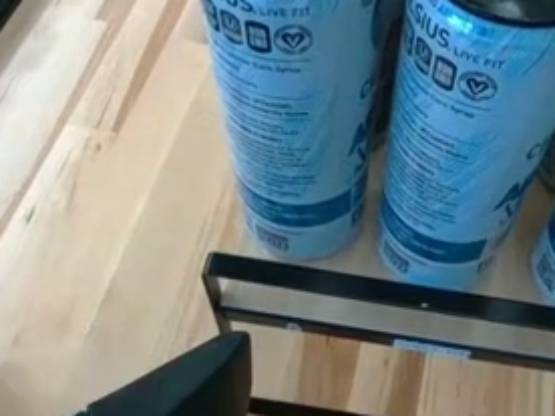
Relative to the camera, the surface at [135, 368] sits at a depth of 0.432m.
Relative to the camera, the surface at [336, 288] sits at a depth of 0.257m.
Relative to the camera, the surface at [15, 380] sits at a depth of 0.433m.
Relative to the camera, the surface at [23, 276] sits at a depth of 0.475m.
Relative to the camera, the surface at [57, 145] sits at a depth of 0.538m.
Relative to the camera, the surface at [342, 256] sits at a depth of 0.293m.
